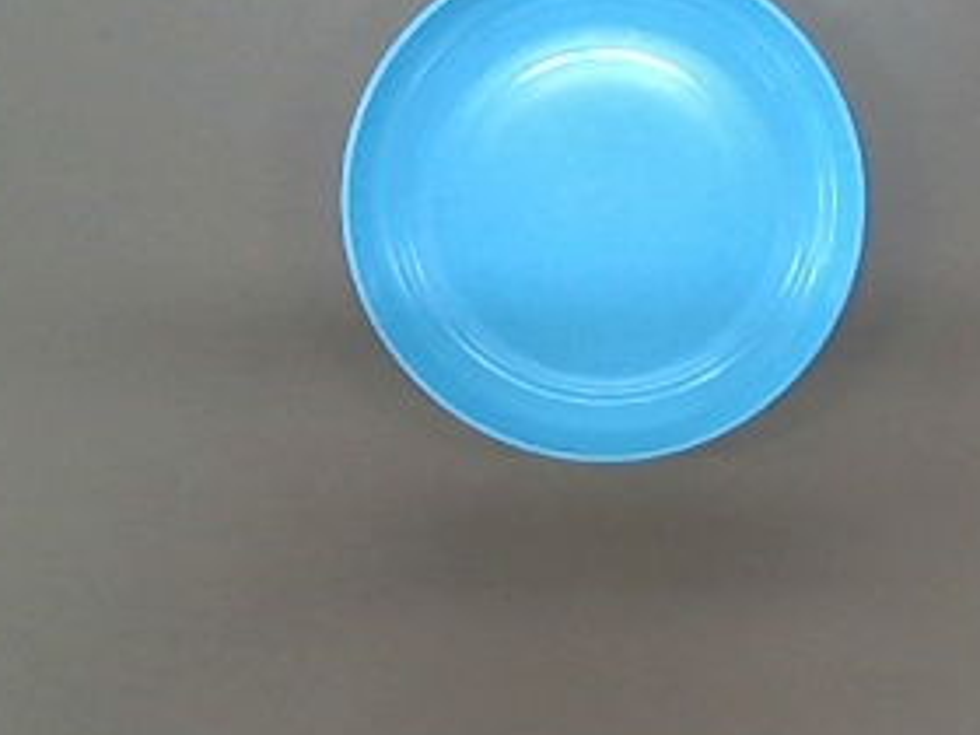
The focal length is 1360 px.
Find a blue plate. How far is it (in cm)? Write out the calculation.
Pixel: (603, 166)
Edges: (344, 203), (862, 203)
Span in the image = 862 − 344 = 518 px
Actual span ≈ 19.6 cm
Depth = focal length × actual span ÷ span in the image = 1360 × 19.6 ÷ 518 = 51.5 cm
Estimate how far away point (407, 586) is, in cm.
57.1
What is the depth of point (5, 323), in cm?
54.6
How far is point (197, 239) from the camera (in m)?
0.539
